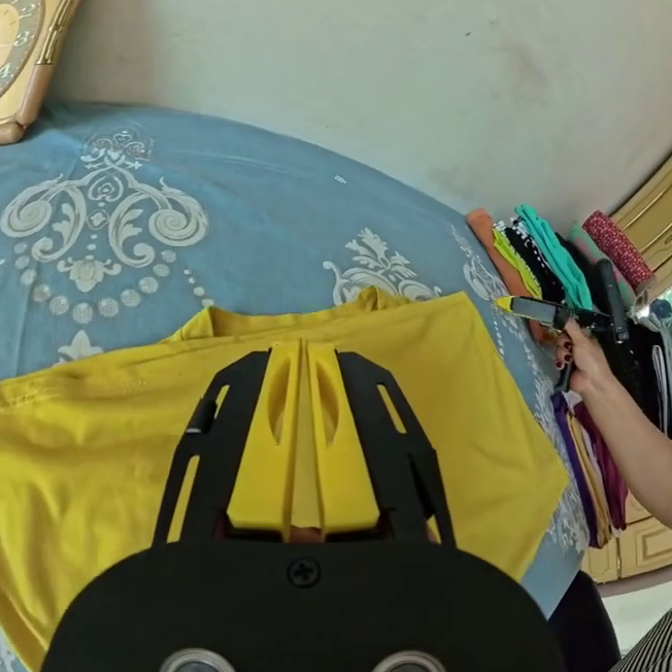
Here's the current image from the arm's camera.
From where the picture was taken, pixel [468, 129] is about 73 cm away.
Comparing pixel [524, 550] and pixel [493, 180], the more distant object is pixel [493, 180].
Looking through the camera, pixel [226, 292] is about 31 cm away.
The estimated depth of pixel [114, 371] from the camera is 19 cm.
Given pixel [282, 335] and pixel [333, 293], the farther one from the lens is pixel [333, 293].
